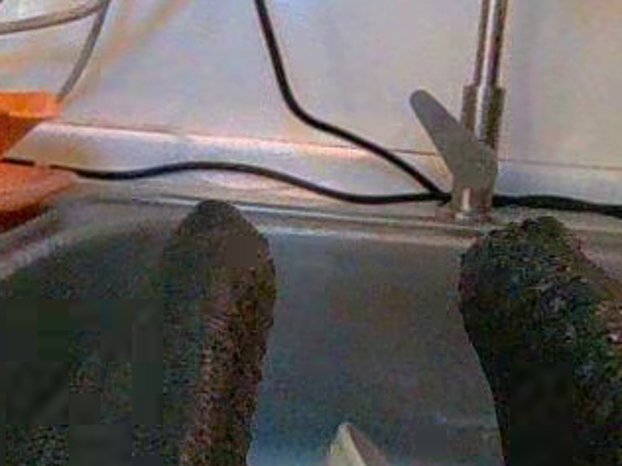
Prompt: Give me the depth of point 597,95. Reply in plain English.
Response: The camera sees point 597,95 at a depth of 563 mm.

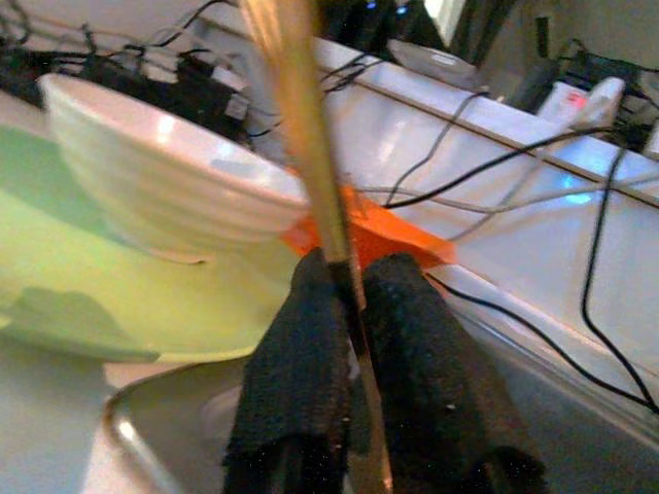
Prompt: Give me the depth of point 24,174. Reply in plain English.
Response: The camera sees point 24,174 at a depth of 245 mm.

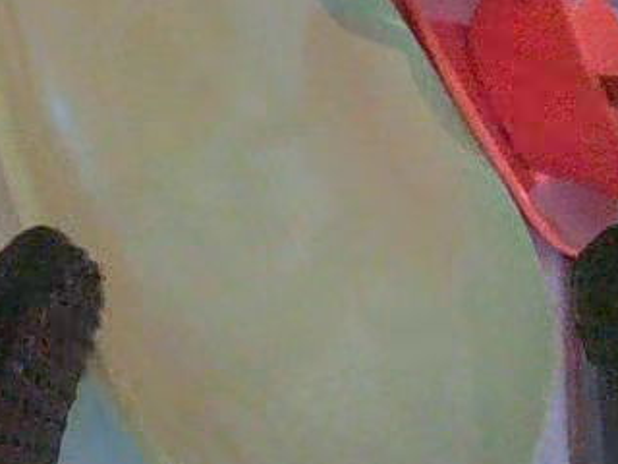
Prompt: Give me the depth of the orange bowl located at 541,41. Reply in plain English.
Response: The camera sees the orange bowl located at 541,41 at a depth of 332 mm.

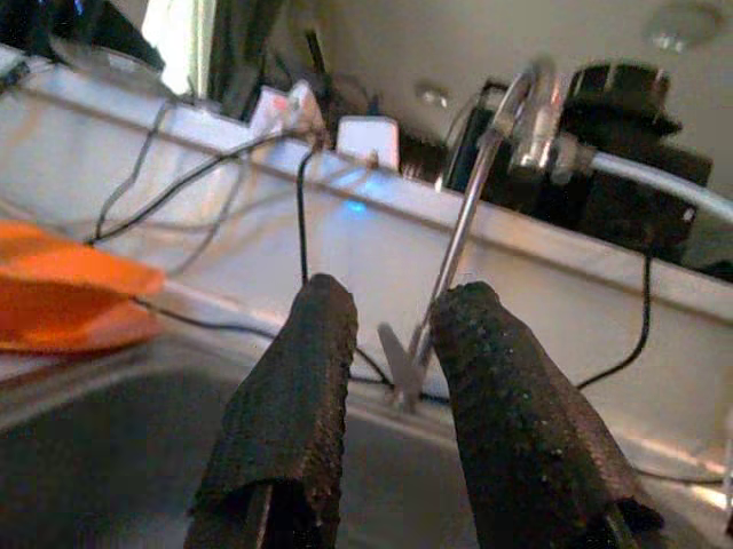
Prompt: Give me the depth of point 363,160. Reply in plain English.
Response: The camera sees point 363,160 at a depth of 488 mm.

